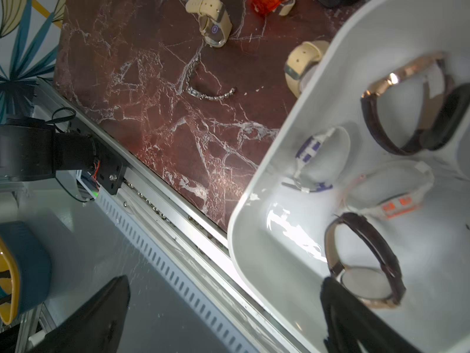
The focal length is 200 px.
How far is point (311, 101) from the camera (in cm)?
16.1
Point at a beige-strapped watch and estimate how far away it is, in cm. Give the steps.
Pixel: (307, 54)
Opposite edges: (289, 55), (309, 68)
Span in pixels = √((309 - 289)² + (68 - 55)²) = 24 px
True span ≈ 1.7 cm
Distance = focal length · true span / span in pixels = 200 · 1.7 / 24 = 14.2 cm
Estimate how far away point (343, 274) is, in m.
0.198
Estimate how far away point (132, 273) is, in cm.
36.1
